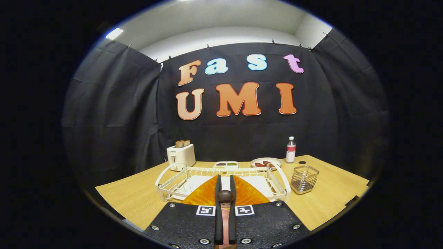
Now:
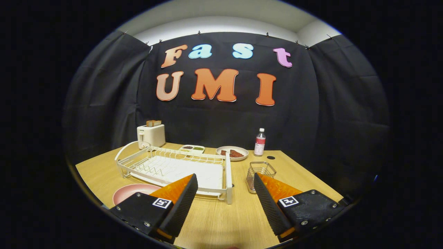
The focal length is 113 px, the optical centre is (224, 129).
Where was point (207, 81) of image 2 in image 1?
[229, 96]
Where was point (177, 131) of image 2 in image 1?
[205, 149]
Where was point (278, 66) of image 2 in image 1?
[292, 73]
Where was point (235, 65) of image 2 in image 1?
[253, 78]
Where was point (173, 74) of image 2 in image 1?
[193, 92]
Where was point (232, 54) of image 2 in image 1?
[248, 67]
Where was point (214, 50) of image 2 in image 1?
[229, 64]
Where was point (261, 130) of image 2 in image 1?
[291, 138]
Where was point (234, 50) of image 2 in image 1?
[248, 62]
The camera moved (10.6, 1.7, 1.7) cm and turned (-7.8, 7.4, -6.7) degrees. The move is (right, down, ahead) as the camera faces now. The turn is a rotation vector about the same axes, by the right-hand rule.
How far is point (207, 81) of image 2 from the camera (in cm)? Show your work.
In image 1: (229, 96)
Lens distortion: too large to triangulate
Depth ≈ 79.5 cm
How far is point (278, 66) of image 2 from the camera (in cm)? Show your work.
In image 1: (292, 73)
Lens distortion: too large to triangulate
Depth ≈ 73.0 cm
